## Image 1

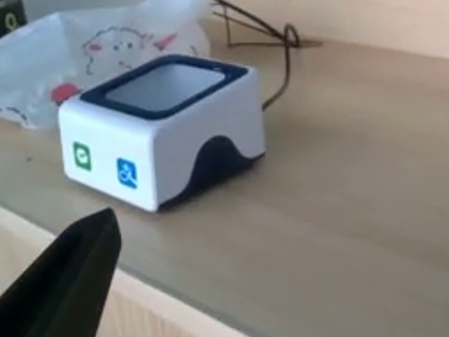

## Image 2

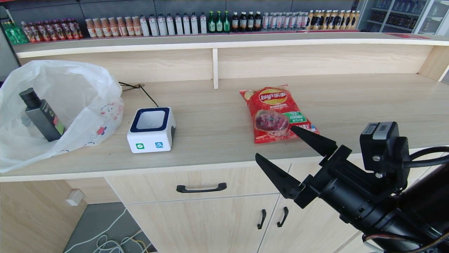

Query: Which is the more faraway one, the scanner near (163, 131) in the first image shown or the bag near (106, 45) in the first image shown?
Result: the bag
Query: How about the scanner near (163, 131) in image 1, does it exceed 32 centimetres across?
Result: no
